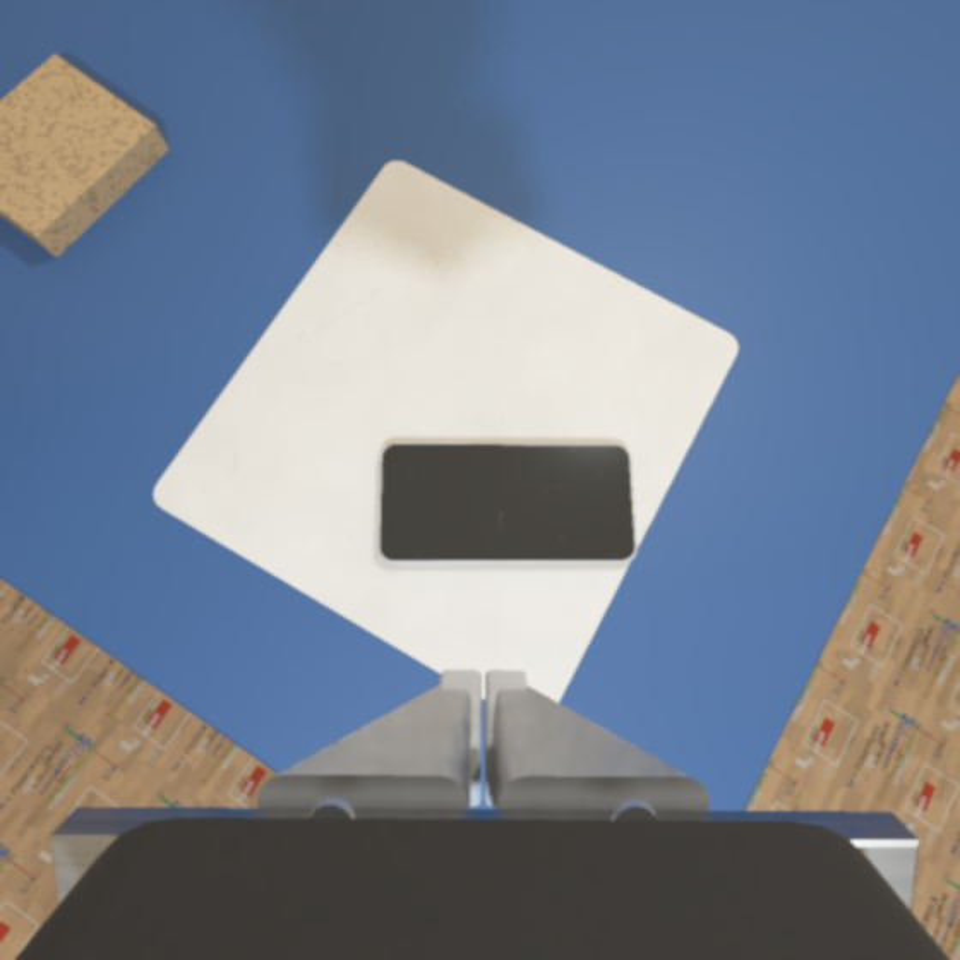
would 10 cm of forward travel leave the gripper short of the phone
Yes.
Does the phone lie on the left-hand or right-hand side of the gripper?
right
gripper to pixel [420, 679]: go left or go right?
left
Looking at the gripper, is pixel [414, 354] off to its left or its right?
left
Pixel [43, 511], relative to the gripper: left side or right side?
left
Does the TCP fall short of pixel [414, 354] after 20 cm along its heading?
Yes.
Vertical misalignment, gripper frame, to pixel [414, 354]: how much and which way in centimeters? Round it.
8 up
